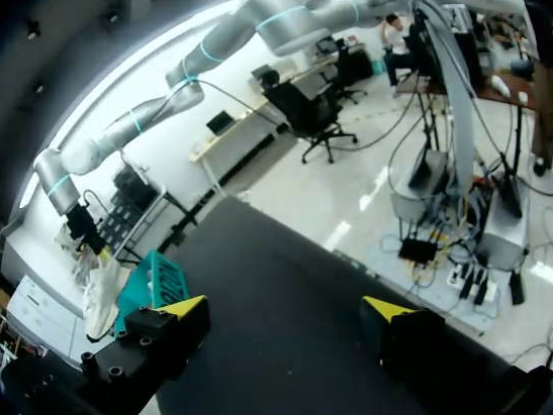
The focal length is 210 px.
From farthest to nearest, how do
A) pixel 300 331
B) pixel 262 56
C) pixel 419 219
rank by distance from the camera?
1. pixel 262 56
2. pixel 419 219
3. pixel 300 331

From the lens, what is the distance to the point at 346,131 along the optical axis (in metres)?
2.402

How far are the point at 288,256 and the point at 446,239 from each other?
89.6 cm

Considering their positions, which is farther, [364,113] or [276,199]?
[364,113]

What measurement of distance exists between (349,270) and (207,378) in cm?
43.3

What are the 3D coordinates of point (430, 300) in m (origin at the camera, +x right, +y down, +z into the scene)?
(0.696, 0.415, 0.717)

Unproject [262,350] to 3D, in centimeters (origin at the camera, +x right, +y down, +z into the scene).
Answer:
(-3.3, 29.9, 37.5)

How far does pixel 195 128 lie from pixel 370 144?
7.730ft

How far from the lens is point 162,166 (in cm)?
273.2

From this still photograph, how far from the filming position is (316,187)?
198.8cm

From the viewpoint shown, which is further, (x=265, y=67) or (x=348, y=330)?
(x=265, y=67)

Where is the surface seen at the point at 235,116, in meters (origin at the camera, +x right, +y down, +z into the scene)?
(-0.650, -1.415, 3.070)

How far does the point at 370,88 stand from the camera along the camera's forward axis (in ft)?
10.064

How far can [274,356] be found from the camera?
1.153 feet

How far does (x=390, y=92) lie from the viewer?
2.594 metres

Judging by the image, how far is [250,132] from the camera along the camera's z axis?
11.090ft

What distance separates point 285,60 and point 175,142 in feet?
7.762

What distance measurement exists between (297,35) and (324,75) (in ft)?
9.622

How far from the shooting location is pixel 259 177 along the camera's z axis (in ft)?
9.340

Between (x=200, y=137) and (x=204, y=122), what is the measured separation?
0.236 metres

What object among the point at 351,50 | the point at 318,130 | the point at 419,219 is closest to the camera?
the point at 419,219

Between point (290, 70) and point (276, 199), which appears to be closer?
point (276, 199)

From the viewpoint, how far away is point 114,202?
86.85 inches
